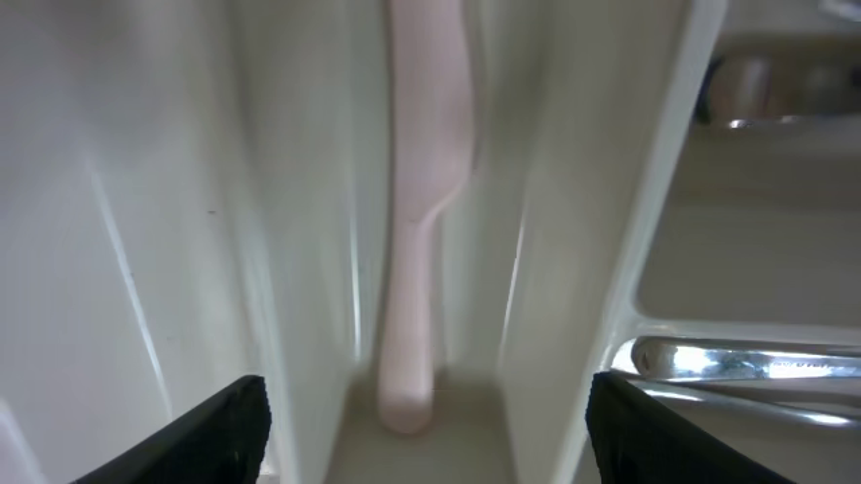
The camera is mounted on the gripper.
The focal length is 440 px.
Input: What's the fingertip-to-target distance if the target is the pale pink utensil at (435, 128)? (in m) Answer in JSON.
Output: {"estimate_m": 0.073}
